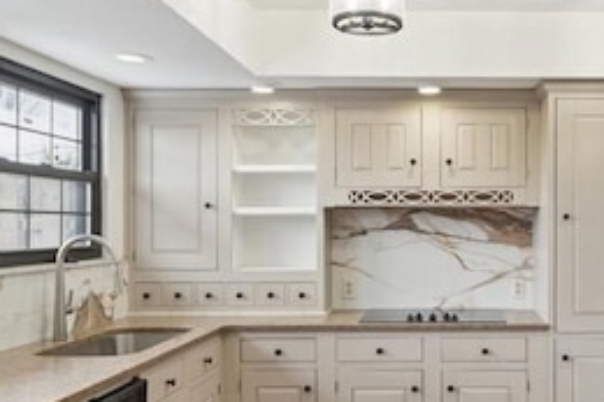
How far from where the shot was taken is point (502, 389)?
10.7 ft

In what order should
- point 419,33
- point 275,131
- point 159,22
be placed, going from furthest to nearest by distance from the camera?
point 275,131 → point 419,33 → point 159,22

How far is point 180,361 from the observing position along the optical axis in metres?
3.02

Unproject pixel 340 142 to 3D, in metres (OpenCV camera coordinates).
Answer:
(0.24, -0.32, 3.78)

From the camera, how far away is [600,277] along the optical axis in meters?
3.19

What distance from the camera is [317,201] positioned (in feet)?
12.5

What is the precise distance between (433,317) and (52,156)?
2.06m

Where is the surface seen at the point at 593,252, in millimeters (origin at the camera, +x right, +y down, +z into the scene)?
(1487, 258, 3210)

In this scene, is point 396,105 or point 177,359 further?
point 396,105

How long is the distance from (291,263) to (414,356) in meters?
1.05

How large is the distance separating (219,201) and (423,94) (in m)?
1.30

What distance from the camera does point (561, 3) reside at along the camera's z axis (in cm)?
320

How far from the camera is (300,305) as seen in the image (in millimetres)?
3890

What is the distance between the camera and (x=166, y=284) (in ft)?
13.1

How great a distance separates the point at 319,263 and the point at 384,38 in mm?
1292

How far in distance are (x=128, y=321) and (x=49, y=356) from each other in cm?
96

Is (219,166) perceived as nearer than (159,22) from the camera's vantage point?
No

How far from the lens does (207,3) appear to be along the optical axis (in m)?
2.89

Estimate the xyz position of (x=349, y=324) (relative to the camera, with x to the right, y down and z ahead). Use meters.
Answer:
(0.26, 0.64, 3.47)

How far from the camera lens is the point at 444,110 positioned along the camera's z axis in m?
3.68

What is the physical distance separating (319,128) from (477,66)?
0.94 meters

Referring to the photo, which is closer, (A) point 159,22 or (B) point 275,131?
(A) point 159,22

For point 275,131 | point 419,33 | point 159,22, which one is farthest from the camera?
point 275,131
